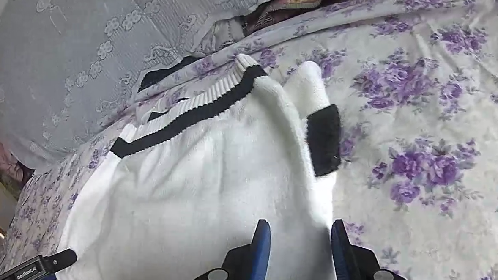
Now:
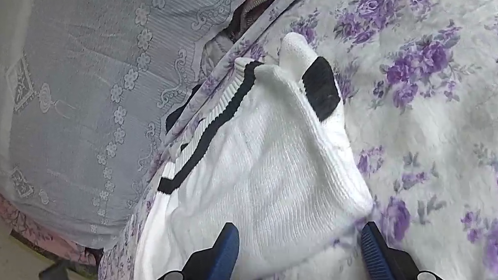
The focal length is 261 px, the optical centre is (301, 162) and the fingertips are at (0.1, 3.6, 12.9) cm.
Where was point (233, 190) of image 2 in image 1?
[199, 201]
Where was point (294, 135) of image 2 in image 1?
[281, 176]
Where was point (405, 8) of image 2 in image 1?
[433, 97]
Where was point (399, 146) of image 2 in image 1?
[383, 237]
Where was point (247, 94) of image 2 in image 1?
[241, 101]
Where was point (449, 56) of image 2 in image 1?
[458, 176]
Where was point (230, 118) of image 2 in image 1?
[214, 116]
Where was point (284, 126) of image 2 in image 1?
[273, 160]
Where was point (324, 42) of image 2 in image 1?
[338, 85]
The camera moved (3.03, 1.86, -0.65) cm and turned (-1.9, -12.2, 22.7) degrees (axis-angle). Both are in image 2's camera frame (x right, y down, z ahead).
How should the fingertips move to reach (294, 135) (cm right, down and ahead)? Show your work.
In image 1: (281, 176)
Lens distortion: small
Corrected for the turn = (281, 176) rotated by (1.9, 12.2, -22.7) degrees = (341, 163)
Shift in x = 341 - 294 = 47 px
Pixels from centre = 341 - 301 = 40 px
Depth = (focal length * move right - pixels from centre * move ahead) / shift = (261 * 3.03 - 40 * (-0.65)) / 47 = (790.83 - (-26)) / 47 = 816.83 / 47 = 17.4 cm
Right of the camera = (x - centre x) * depth / focal length = (294 - 301) * 17.4 / 261 = -0.5 cm
Down from the camera = (y - centre y) * depth / focal length = (135 - 162) * 17.4 / 261 = -1.8 cm
From the fingertips = (right, down, depth) - fingertips = (-0.5, -1.8, 17.4) - (0.1, 3.6, 12.9) = (-0.6, -5.4, 4.5) cm
If I closed now, would that point be between the fingertips? no
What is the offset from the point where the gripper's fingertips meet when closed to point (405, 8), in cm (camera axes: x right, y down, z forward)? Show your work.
In image 1: (433, 97)
Lens distortion: too large to triangulate
Depth by eye ≈ 15.9 cm
Right of the camera ≈ 7.7 cm
Down from the camera ≈ -11.5 cm
From the fingertips = (right, down, depth) - fingertips = (7.7, -11.5, 15.9) - (0.1, 3.6, 12.9) = (7.6, -15.1, 3.0) cm
If I closed now, would that point be between the fingertips? no
